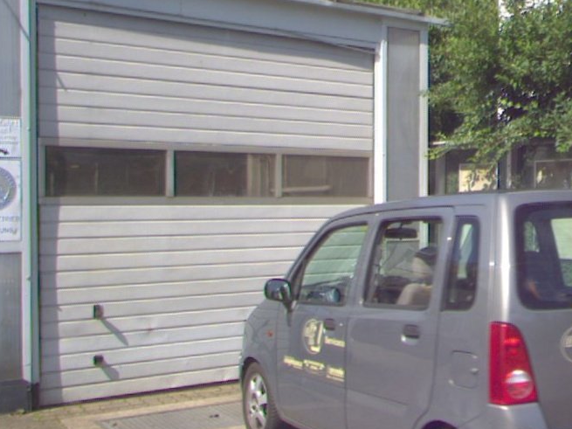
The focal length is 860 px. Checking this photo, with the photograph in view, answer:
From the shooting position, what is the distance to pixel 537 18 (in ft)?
23.7

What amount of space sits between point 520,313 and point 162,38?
4.84 metres

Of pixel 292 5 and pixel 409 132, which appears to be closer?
pixel 292 5

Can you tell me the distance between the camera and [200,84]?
7763 mm

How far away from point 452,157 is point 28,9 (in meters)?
4.13

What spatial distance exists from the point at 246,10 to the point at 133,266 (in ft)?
7.68

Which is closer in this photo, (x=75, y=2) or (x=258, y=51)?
(x=75, y=2)

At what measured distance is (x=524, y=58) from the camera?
6833mm

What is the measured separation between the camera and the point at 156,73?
25.0ft

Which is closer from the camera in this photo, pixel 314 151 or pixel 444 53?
pixel 314 151

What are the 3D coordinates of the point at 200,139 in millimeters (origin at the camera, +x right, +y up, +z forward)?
(-694, 625, 7805)

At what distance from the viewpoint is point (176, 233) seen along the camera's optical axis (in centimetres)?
772

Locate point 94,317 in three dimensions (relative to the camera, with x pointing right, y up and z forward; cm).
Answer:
(-145, -78, 745)

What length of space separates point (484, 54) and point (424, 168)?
167 cm

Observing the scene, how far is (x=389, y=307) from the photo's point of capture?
14.9ft

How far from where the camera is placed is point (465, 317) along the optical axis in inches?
150

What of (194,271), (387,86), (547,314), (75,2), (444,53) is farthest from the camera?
(444,53)

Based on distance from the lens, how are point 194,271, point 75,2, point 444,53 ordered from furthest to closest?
point 444,53 > point 194,271 > point 75,2

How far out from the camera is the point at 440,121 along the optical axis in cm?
1035

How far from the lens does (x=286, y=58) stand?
8.11 metres

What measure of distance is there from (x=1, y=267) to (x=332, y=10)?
351 cm

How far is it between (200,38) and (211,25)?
0.16 m

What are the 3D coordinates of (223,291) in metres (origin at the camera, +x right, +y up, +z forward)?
(-0.50, -0.65, 7.91)
